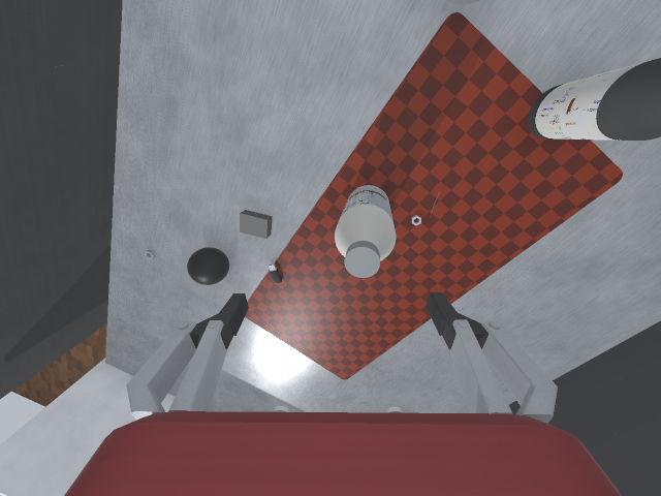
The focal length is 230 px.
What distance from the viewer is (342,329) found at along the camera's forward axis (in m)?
0.466

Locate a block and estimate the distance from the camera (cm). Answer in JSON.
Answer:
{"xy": [255, 223], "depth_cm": 37.7}

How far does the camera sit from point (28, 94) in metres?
0.339

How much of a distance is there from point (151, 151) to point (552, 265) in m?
0.641

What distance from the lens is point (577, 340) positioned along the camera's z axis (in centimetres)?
39.1

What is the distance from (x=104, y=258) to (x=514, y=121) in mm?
913

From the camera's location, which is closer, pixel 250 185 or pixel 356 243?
pixel 356 243

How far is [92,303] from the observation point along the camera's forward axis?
66.8cm

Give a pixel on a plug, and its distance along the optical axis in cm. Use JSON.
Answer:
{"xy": [275, 273], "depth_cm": 42.1}

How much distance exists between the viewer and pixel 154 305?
0.535m

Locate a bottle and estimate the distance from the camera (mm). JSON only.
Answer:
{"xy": [366, 230], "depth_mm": 214}

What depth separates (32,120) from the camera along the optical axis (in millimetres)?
357

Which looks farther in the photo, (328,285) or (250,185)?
(328,285)

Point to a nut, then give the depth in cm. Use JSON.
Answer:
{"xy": [417, 222], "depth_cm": 34.4}

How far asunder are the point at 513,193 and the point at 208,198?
0.458 m

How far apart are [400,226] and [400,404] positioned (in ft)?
1.438

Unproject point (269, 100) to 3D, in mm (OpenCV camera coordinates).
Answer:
(-83, -198, 314)

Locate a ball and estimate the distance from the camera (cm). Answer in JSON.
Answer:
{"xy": [208, 266], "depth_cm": 38.3}

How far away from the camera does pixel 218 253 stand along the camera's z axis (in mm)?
401

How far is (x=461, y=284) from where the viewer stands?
1.248 feet

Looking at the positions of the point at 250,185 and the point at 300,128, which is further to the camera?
the point at 250,185

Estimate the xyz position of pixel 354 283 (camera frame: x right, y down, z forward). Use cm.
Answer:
(4.3, 6.3, 41.4)
